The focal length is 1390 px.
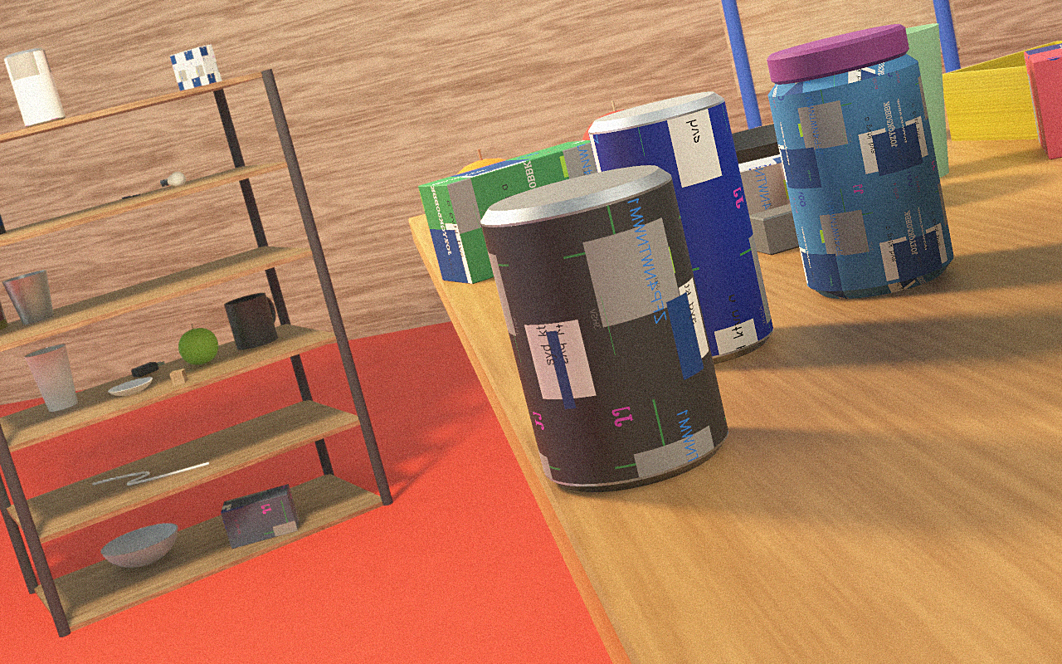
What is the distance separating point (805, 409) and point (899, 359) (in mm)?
61

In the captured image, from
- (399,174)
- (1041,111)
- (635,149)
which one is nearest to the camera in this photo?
(635,149)

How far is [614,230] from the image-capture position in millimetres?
493

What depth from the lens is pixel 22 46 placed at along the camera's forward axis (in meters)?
4.351

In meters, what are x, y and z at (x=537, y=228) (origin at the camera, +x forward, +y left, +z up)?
(0.495, -0.002, 0.037)

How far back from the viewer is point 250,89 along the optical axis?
4188mm

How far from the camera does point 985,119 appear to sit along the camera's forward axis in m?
1.110

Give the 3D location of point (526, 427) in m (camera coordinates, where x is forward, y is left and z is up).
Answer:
(0.631, 0.002, -0.043)

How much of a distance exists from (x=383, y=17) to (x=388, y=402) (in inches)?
49.32

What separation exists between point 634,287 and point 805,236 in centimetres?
25.0

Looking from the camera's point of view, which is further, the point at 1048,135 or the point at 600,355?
the point at 1048,135

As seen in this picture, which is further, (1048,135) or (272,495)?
(272,495)

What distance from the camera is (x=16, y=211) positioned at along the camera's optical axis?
4.517 m

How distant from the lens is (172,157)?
431.7 centimetres

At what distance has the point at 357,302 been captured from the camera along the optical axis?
4.284 metres

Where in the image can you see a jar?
(859,163)

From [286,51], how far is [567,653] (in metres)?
2.748

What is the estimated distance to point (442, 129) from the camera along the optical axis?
406.4 centimetres
